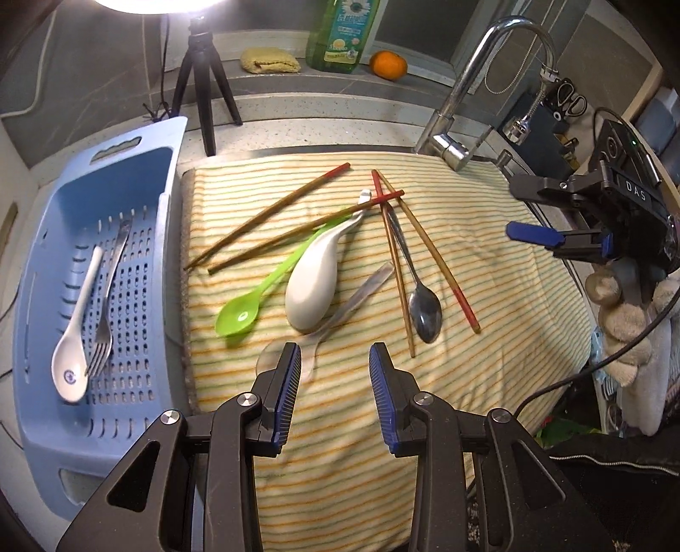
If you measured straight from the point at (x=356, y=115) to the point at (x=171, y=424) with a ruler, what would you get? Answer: Estimated: 52.2cm.
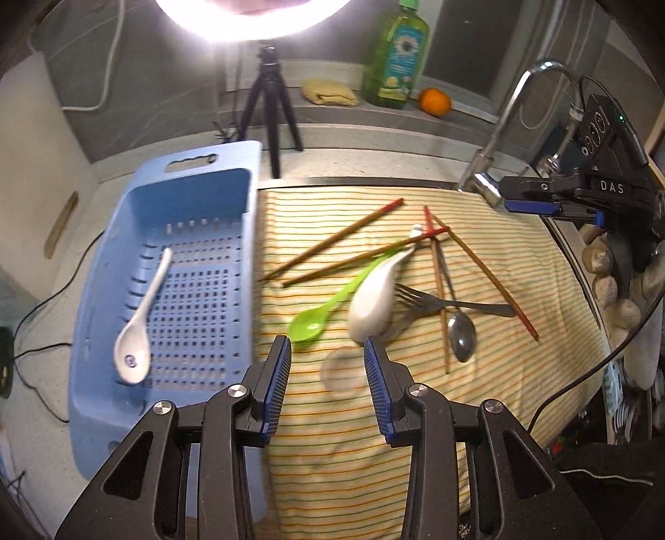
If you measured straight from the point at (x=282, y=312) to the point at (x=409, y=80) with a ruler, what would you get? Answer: Estimated: 41.9cm.
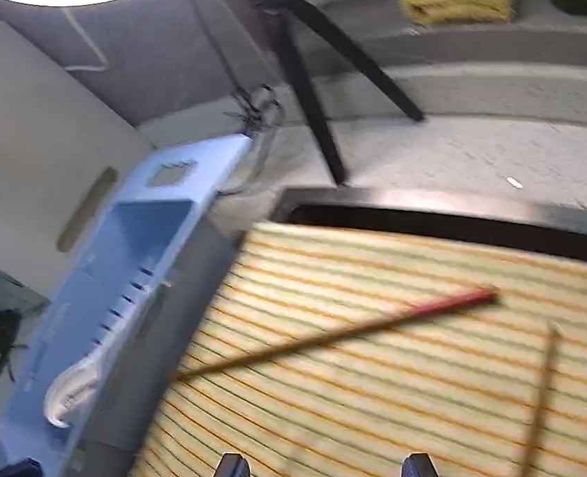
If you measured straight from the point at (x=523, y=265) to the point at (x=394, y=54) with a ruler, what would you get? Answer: Estimated: 22.6cm.
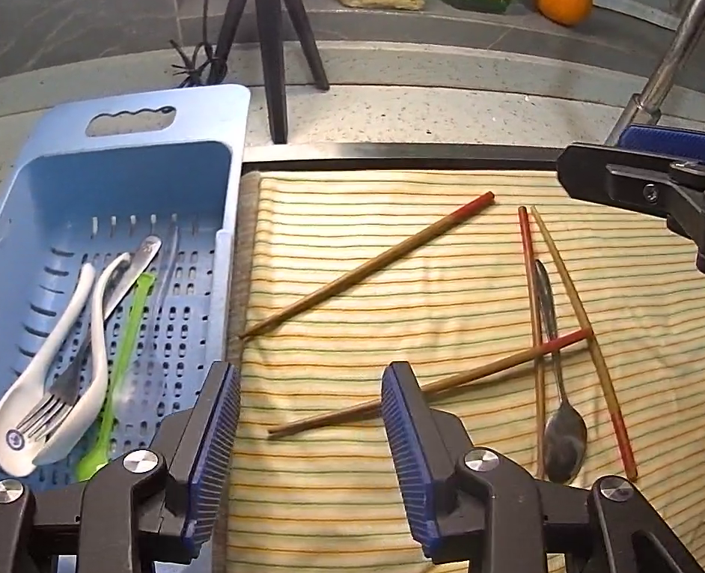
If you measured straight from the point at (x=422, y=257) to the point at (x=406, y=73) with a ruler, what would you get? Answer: Estimated: 24.5cm.
